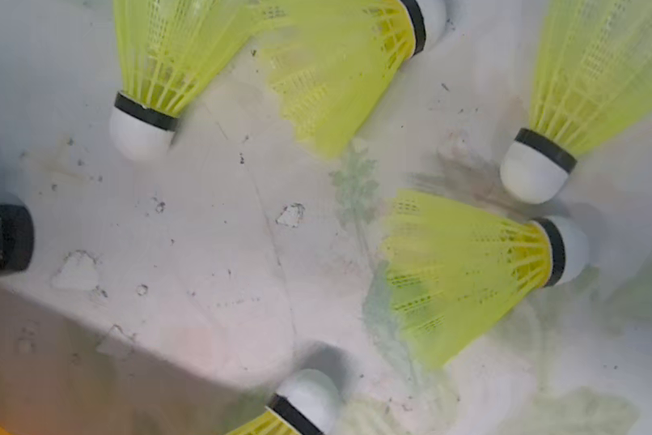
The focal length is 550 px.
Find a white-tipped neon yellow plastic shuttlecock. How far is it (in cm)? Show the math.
Location: (182, 25)
Edges: (117, 46), (242, 47)
Size in pixels = √((242 - 117)² + (47 - 46)²) = 125 px
Actual size ≈ 5.3 cm
Depth = focal length × actual size / size in pixels = 550 × 5.3 / 125 = 23.3 cm
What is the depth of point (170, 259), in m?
0.249
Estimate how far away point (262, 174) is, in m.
0.251
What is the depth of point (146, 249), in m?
0.250
